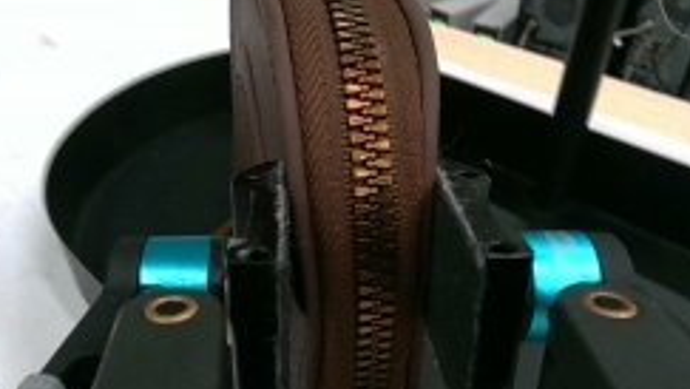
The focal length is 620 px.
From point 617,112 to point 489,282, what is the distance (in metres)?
0.26

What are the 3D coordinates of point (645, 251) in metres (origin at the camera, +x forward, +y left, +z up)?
(0.208, -0.099, -0.019)

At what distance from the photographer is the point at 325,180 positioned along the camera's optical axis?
3.74 inches

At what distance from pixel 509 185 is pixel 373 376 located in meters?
0.15

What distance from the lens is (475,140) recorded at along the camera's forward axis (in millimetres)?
244

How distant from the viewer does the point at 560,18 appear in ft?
4.51

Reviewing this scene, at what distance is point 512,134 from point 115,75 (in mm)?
208

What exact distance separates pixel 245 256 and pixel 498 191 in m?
0.17

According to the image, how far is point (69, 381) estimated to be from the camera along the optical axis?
0.07 m

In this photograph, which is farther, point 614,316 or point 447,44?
point 447,44

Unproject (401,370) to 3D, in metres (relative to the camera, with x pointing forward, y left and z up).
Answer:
(0.104, -0.010, -0.030)

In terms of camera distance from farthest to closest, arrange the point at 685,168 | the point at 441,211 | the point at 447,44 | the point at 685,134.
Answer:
the point at 447,44, the point at 685,134, the point at 685,168, the point at 441,211

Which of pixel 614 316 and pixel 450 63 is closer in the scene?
pixel 614 316

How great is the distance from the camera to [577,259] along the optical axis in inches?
3.43

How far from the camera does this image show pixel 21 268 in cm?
20.8

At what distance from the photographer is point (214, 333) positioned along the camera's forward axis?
66mm

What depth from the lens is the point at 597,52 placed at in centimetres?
18.7

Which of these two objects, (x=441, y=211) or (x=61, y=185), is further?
(x=61, y=185)

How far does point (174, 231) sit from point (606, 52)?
152 mm

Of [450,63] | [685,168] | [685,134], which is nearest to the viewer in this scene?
[685,168]

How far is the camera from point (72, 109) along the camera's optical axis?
29.6 cm

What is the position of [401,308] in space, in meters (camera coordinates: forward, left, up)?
(0.101, -0.009, -0.019)

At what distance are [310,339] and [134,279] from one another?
0.03 meters
